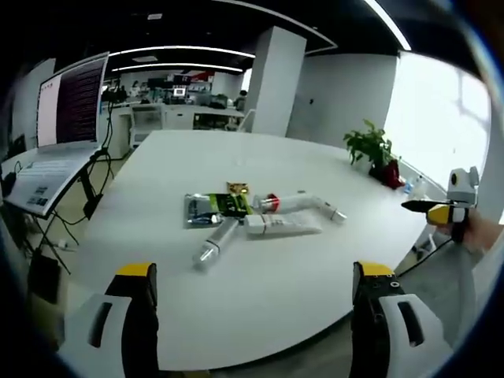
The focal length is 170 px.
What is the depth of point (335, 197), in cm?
56.8
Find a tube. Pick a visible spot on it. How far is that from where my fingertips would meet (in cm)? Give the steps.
Where the fingertips would meet: at (252, 253), depth ≈ 12.4 cm
Tube: at (300, 222), depth ≈ 38.9 cm
Ahead = object depth - fingertip depth = 38.9 - 12.4 = 26.5 cm
Right of the fingertips ≈ 11.2 cm
Down from the fingertips ≈ 3.1 cm
Distance = sqrt(ahead^2 + right^2 + down^2) = sqrt(26.5^2 + 11.2^2 + 3.1^2) = 28.9 cm
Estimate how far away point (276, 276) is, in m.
0.26
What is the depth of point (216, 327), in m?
0.17
